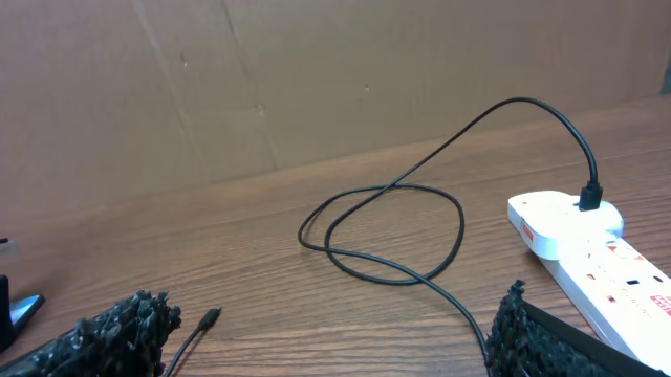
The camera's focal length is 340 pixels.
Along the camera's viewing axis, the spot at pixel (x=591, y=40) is 529 millimetres out.
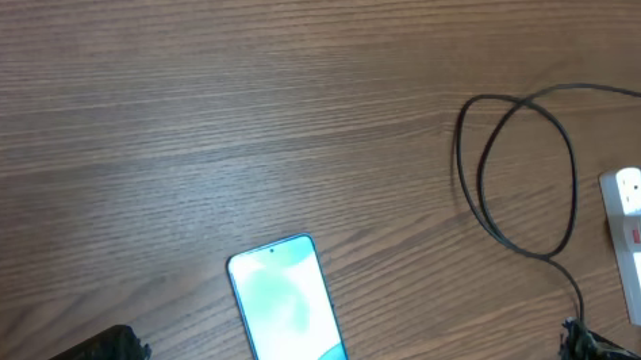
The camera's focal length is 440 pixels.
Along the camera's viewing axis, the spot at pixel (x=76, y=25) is 348 millimetres out.
